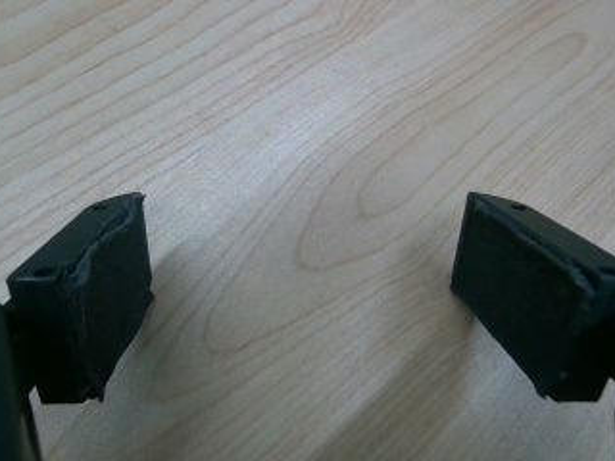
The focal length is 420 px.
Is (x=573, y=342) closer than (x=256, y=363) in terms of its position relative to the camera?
Yes

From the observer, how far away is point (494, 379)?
3.76 inches

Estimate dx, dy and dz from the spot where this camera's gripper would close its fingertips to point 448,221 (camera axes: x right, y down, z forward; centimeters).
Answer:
(3.6, -0.4, 0.0)

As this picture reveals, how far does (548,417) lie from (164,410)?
8.2 cm

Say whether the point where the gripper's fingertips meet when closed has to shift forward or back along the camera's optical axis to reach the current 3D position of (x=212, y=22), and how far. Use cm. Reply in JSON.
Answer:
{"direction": "forward", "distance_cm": 2.5}

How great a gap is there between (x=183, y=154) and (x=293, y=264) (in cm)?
4.4

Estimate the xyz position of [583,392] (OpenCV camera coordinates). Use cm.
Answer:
(4.4, 2.6, 7.0)

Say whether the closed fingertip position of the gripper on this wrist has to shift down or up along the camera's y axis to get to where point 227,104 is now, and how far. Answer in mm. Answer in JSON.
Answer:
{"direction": "up", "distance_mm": 40}

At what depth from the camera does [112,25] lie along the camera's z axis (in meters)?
0.134

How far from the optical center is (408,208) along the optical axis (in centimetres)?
11.3

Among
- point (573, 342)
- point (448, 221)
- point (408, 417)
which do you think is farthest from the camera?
point (448, 221)

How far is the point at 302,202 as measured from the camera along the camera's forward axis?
111mm

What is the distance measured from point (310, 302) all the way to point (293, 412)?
25 millimetres

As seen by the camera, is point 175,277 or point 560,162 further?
point 560,162

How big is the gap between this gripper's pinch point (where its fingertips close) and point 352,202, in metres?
0.015

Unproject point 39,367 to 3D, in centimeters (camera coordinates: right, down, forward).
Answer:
(-4.0, 2.0, 5.8)

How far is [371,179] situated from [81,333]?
0.267 feet

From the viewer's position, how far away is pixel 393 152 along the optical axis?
12.0 centimetres

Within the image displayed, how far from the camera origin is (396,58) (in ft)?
0.445

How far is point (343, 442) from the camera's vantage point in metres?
0.088

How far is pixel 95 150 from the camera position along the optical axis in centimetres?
11.3

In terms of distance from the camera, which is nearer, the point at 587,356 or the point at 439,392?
the point at 587,356

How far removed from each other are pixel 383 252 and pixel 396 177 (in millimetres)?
23

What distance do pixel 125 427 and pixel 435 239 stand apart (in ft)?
0.278

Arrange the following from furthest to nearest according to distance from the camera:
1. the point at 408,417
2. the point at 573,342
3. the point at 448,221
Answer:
1. the point at 448,221
2. the point at 408,417
3. the point at 573,342

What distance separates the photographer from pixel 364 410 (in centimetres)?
9.1

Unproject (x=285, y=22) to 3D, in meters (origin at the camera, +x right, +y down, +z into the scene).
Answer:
(-0.008, -0.070, 0.140)
